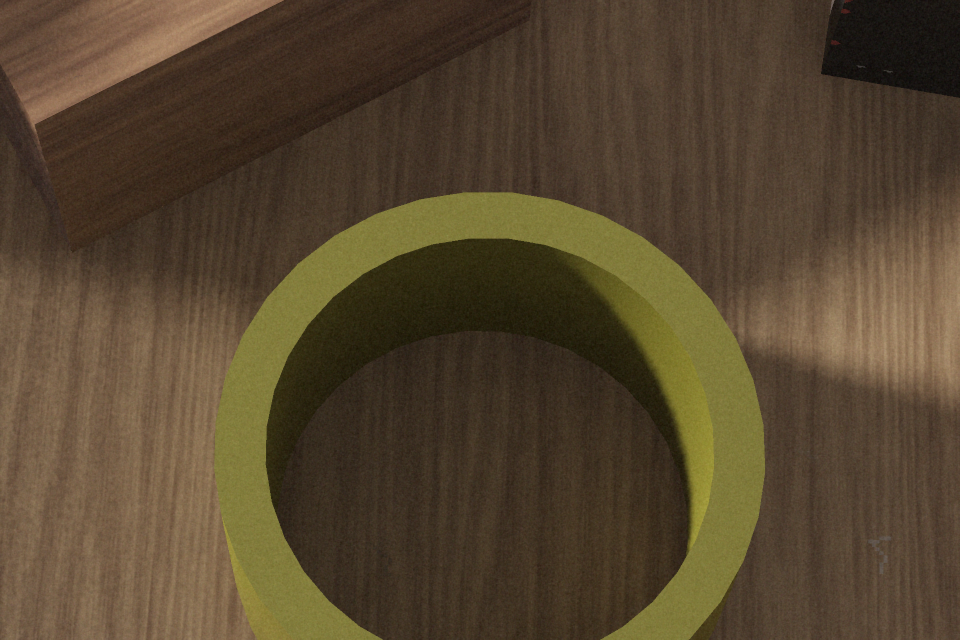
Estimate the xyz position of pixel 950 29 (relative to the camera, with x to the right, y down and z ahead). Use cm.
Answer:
(8.8, -5.4, 54.0)

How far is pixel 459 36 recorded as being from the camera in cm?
55.8

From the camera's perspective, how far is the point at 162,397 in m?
0.542

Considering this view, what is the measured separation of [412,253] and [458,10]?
2.57 inches

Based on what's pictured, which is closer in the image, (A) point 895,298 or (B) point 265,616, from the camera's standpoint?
(B) point 265,616

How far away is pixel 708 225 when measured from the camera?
556 millimetres

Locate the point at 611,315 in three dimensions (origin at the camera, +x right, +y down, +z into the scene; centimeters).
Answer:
(2.4, -0.1, 51.8)

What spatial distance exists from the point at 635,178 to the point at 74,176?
110 millimetres

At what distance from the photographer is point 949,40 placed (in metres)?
0.544

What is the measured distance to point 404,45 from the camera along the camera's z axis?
1.798 feet

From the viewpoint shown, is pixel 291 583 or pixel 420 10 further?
pixel 420 10

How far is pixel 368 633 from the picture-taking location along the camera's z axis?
47.8cm

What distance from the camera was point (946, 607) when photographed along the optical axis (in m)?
0.532

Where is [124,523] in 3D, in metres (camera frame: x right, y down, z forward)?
(-0.065, 0.037, 0.533)

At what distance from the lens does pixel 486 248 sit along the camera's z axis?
1.663 ft

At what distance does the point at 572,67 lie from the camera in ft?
1.859

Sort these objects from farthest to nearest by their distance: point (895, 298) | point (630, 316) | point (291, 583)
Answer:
point (895, 298)
point (630, 316)
point (291, 583)

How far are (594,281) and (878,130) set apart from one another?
0.280 ft

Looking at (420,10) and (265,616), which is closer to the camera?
(265,616)

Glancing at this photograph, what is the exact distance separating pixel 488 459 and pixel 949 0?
12.0 cm

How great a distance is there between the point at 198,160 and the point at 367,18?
44mm

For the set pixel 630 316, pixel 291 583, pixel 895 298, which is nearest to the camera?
pixel 291 583
